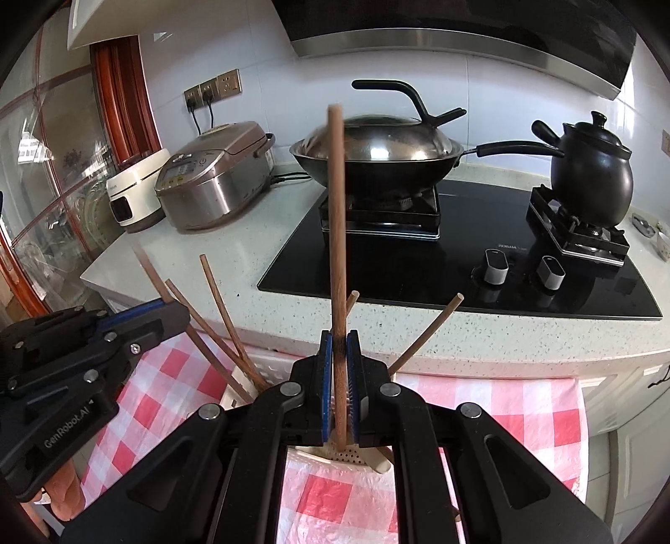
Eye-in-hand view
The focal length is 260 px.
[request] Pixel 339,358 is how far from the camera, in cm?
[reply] Roughly 12.0 cm from the viewpoint.
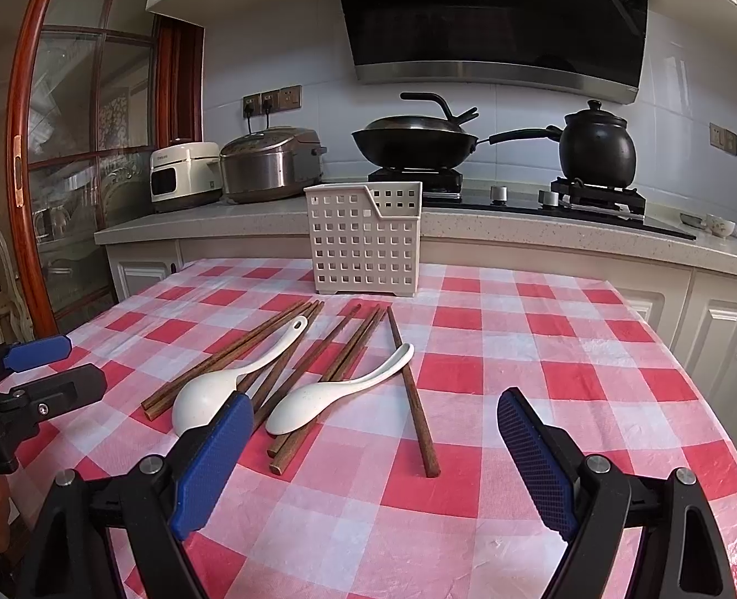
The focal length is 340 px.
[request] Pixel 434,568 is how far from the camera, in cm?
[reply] Roughly 12.8 cm from the viewpoint.
